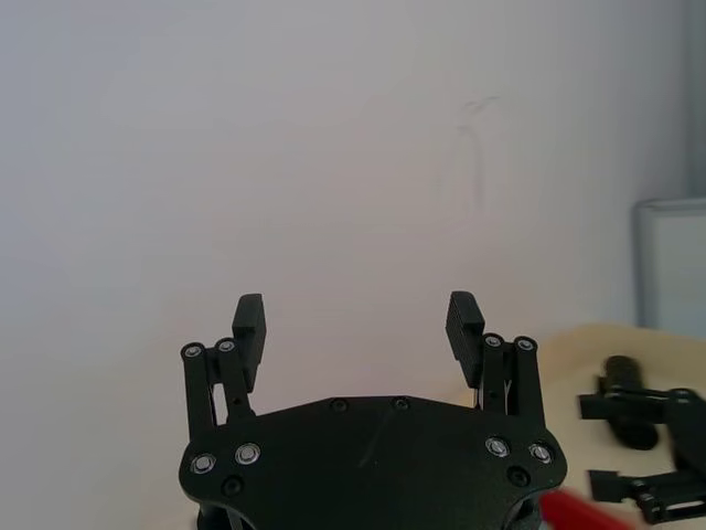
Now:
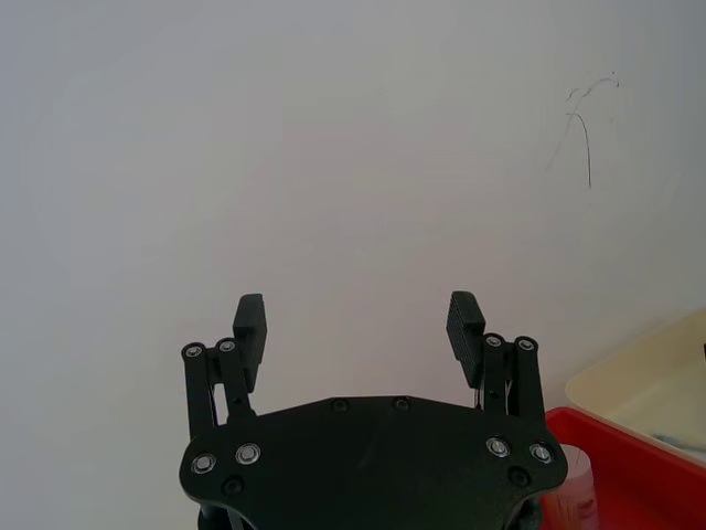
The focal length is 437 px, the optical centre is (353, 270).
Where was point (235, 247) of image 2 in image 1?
[69, 249]
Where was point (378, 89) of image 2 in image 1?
[264, 75]
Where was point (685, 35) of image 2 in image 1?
[570, 65]
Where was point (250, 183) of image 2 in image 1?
[94, 170]
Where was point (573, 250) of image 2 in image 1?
[466, 265]
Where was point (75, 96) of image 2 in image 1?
out of view
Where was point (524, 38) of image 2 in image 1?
[425, 41]
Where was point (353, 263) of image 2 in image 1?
[226, 273]
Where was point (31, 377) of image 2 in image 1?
out of view
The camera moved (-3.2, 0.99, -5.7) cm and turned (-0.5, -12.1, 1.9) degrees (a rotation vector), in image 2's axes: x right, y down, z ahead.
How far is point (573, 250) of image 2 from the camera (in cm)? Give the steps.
Match in image 1: (466, 265)
Lens distortion: small
Corrected for the turn = (466, 265) rotated by (0.5, 12.1, -1.9) degrees = (572, 255)
Shift in y = 255 - 250 = 5 px, too small to triangulate
Estimated depth ≈ 61.1 cm
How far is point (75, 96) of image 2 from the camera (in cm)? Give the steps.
Match in image 1: out of view, so can't triangulate
Estimated depth ≈ 39.5 cm
